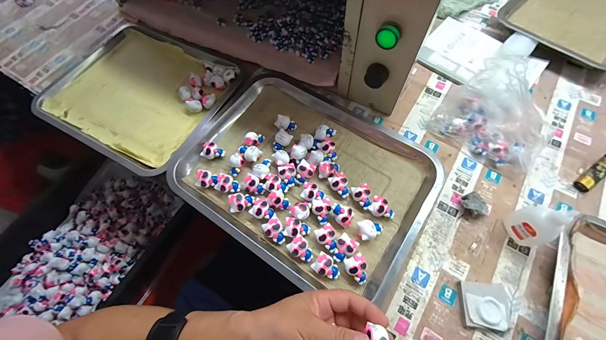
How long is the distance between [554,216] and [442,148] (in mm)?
159

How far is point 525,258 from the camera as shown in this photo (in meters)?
0.340

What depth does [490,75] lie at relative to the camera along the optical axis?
0.367 meters

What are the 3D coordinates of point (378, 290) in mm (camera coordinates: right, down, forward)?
(91, 145, 312)

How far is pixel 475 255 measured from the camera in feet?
1.123

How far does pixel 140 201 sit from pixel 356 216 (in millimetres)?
531

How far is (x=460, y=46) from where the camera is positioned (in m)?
0.488

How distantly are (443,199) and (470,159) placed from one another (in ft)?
0.275

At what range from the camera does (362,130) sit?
0.428m

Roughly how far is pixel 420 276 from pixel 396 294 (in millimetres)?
40

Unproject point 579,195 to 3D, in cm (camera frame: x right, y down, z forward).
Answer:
(39.3, 3.6, 36.9)

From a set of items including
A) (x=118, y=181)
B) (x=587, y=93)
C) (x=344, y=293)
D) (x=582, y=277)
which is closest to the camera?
(x=344, y=293)

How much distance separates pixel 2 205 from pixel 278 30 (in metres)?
1.157

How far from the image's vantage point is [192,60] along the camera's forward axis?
51.0cm

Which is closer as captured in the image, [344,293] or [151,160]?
[344,293]

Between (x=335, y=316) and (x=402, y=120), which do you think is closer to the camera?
(x=335, y=316)

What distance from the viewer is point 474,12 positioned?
534 mm

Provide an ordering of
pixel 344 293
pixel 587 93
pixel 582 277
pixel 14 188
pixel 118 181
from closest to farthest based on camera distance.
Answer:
pixel 344 293
pixel 582 277
pixel 587 93
pixel 118 181
pixel 14 188

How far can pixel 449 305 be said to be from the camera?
0.321m

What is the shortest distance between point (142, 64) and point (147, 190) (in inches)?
11.89

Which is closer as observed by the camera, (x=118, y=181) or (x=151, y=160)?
(x=151, y=160)

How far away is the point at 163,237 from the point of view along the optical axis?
53.0cm

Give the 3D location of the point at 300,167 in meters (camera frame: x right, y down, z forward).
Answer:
(-0.003, -0.004, 0.380)
